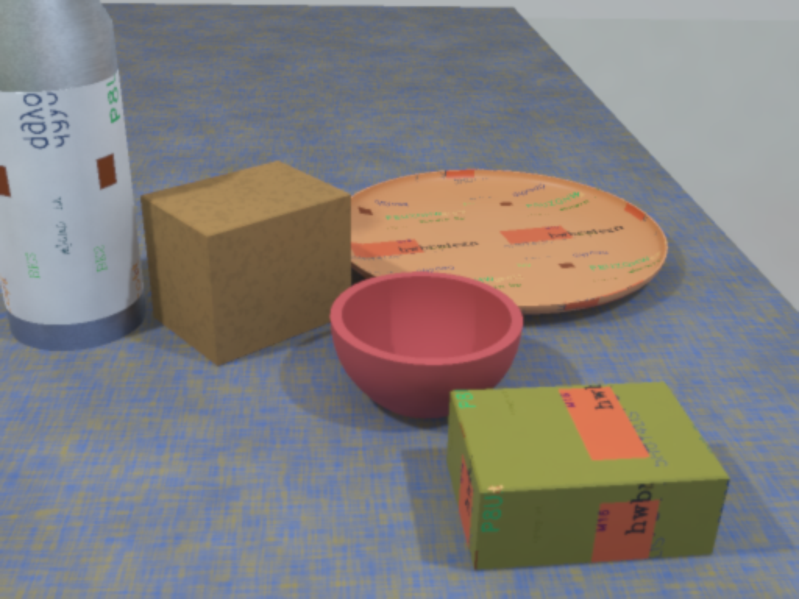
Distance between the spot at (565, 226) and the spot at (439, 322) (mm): 178
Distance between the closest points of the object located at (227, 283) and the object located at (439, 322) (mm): 34
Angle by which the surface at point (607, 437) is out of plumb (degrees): 90
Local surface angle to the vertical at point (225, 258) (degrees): 0
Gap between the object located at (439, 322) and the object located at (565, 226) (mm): 23
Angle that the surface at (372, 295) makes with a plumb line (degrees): 5
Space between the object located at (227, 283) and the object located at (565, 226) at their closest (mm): 19
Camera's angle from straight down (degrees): 62
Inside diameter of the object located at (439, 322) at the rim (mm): 76
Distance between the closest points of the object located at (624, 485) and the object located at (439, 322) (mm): 14
